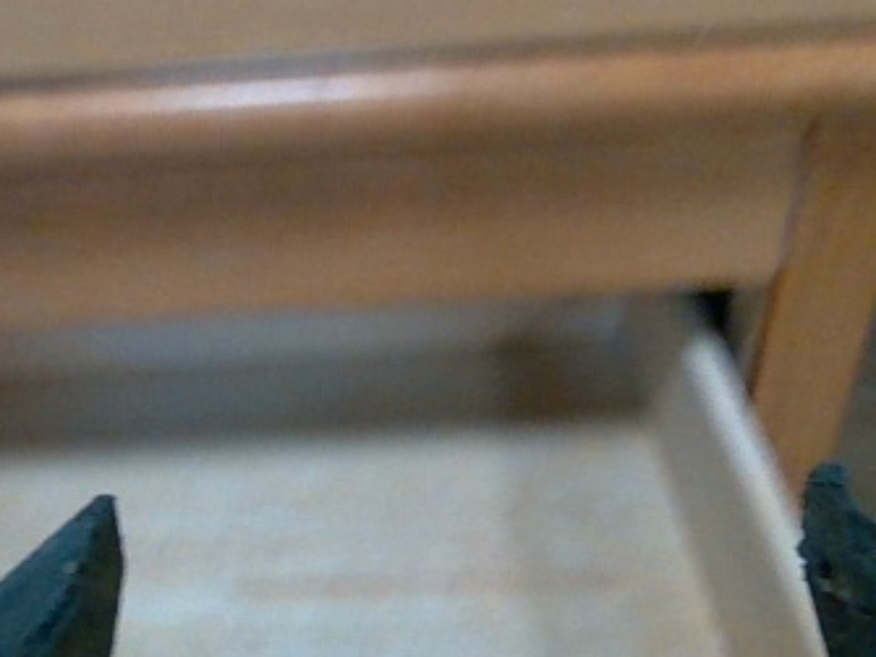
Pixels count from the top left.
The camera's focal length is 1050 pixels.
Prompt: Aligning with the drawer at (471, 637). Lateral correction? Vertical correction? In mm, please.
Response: To aim the arm at the drawer, jog it 31 millimetres right and 223 millimetres down.

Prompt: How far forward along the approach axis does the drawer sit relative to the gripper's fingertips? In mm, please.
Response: Counting only the direction the gripper points, the drawer is ahead of the jaw tips by 183 millimetres.

